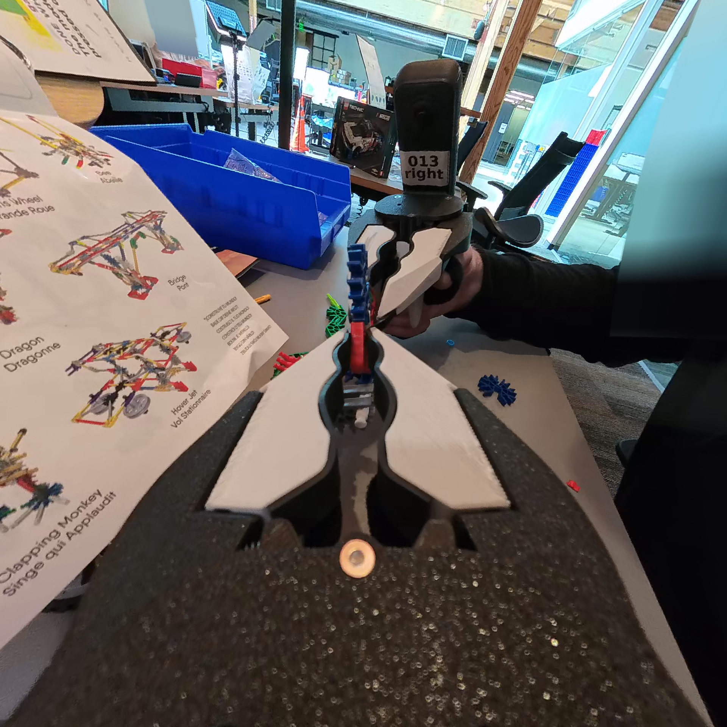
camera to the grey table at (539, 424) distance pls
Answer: Roughly 29.0 cm from the viewpoint.
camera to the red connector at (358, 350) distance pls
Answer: Roughly 13.6 cm from the viewpoint.
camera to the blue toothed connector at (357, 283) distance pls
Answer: Roughly 13.5 cm from the viewpoint.
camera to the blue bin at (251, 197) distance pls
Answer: Roughly 36.4 cm from the viewpoint.
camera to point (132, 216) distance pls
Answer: Roughly 13.0 cm from the viewpoint.
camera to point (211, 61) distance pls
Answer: Roughly 221.4 cm from the viewpoint.
